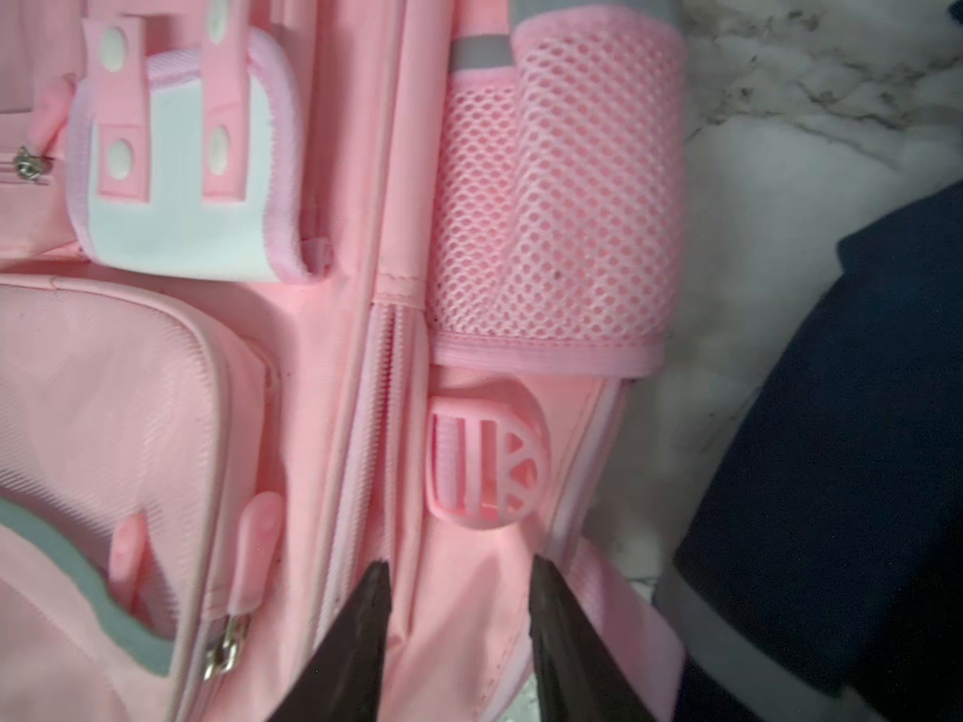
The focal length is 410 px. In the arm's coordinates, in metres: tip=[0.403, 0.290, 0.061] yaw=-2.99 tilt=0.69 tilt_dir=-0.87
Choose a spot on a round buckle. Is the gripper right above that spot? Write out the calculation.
Round buckle: at (488, 466)
Spot straight below the gripper: (488, 567)
Offset right in the picture ≈ 0.002 m
Offset up in the picture ≈ 0.026 m
Picture right, in the arm's axes = (cos(yaw), sin(yaw)) = (cos(-2.99), sin(-2.99)) = (-0.989, -0.151)
Picture up, in the arm's axes = (-sin(yaw), cos(yaw)) = (0.151, -0.989)
Move = offset right × picture right + offset up × picture up = 0.002 × (-0.989, -0.151) + 0.026 × (0.151, -0.989) = (0.002, -0.026) m
New position = tip + move = (0.403, 0.290) + (0.002, -0.026) = (0.405, 0.264) m
Distance to move = √(0.002² + (-0.026)²) = 0.026 m
Lined up (within 0.02 m)? 0.026 ≥ 0.02, so no
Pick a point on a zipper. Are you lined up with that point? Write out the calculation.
Zipper: at (381, 379)
Spot straight below the gripper: (488, 567)
Offset right in the picture ≈ -0.023 m
Offset up in the picture ≈ 0.047 m
Picture right, in the arm's axes = (cos(yaw), sin(yaw)) = (cos(-2.99), sin(-2.99)) = (-0.989, -0.151)
Picture up, in the arm's axes = (-sin(yaw), cos(yaw)) = (0.151, -0.989)
Move = offset right × picture right + offset up × picture up = -0.023 × (-0.989, -0.151) + 0.047 × (0.151, -0.989) = (0.030, -0.043) m
New position = tip + move = (0.403, 0.290) + (0.030, -0.043) = (0.433, 0.247) m
Distance to move = √(0.030² + (-0.043)²) = 0.052 m
Lined up (within 0.02 m)? 0.052 ≥ 0.02, so no
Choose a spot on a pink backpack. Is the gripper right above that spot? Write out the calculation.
Pink backpack: at (79, 393)
Spot straight below the gripper: (488, 567)
Offset right in the picture ≈ -0.139 m
Offset up in the picture ≈ 0.043 m
Picture right, in the arm's axes = (cos(yaw), sin(yaw)) = (cos(-2.99), sin(-2.99)) = (-0.989, -0.151)
Picture up, in the arm's axes = (-sin(yaw), cos(yaw)) = (0.151, -0.989)
Move = offset right × picture right + offset up × picture up = -0.139 × (-0.989, -0.151) + 0.043 × (0.151, -0.989) = (0.144, -0.022) m
New position = tip + move = (0.403, 0.290) + (0.144, -0.022) = (0.547, 0.268) m
Distance to move = √(0.144² + (-0.022)²) = 0.146 m
Lined up (within 0.02 m)? 0.146 ≥ 0.02, so no
